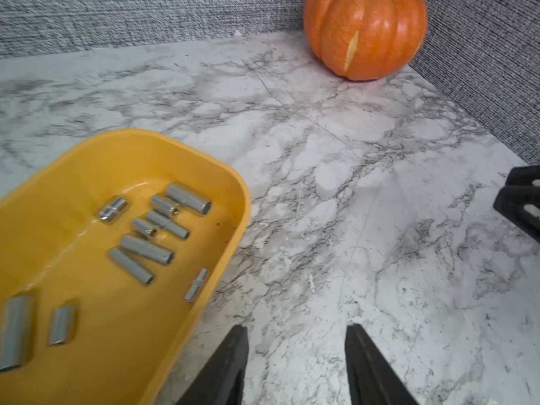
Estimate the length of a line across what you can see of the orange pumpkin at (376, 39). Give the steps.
Actual size: about 18.8 cm
Edges: (308, 39), (423, 39)
Apparent size = 423 - 308 = 115 px
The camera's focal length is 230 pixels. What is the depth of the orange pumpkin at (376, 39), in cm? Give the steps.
Distance = focal length * actual size / apparent size = 230 * 18.8 / 115 = 37.6 cm
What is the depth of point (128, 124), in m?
0.282
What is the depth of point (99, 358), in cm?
17.2
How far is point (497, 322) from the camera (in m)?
0.254
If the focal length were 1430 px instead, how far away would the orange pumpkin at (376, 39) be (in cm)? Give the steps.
Distance = focal length * actual size / apparent size = 1430 * 18.8 / 115 = 233.8 cm
